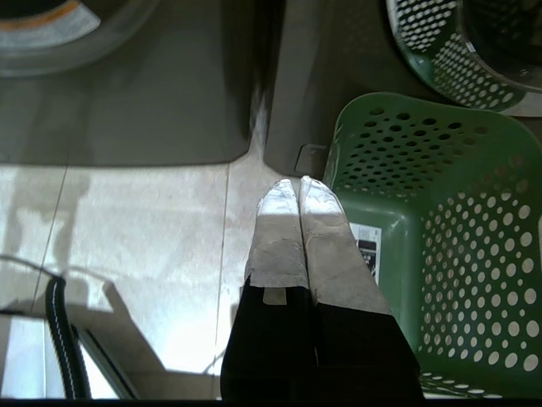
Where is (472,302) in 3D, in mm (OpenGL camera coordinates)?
(316, -155, -572)

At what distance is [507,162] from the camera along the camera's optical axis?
0.548 m

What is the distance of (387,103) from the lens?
1.675 ft

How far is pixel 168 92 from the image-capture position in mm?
550

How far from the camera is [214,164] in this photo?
801mm

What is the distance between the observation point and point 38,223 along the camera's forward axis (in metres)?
0.725

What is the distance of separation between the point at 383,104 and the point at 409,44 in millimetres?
109

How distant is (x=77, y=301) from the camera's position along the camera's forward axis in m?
0.676

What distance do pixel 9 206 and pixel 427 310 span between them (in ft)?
2.804

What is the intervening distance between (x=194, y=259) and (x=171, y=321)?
5.02 inches

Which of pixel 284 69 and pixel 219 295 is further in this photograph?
pixel 219 295

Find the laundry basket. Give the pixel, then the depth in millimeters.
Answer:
[468, 226], 622 millimeters

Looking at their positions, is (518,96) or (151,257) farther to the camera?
(151,257)

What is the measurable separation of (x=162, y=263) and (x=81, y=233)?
7.03 inches

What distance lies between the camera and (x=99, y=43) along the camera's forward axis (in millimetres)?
461

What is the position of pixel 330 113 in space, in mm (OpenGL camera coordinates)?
(89, 138, -557)

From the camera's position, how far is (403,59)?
0.439m
